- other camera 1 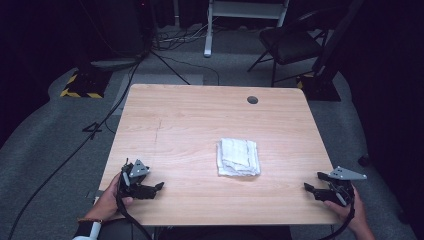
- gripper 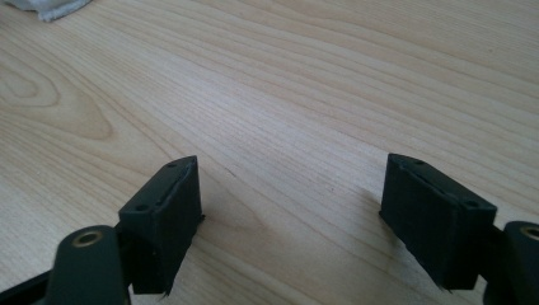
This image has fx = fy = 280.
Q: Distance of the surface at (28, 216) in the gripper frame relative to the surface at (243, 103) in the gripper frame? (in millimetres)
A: 101 mm
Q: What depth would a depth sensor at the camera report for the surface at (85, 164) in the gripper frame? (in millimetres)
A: 120 mm
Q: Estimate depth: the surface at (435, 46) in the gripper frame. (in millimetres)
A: 160 mm
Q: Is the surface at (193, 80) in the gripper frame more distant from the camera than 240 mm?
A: no
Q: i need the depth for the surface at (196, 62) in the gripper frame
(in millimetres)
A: 147 mm
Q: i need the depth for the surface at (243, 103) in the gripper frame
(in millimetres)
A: 138 mm
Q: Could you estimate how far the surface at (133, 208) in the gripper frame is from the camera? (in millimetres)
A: 63 mm
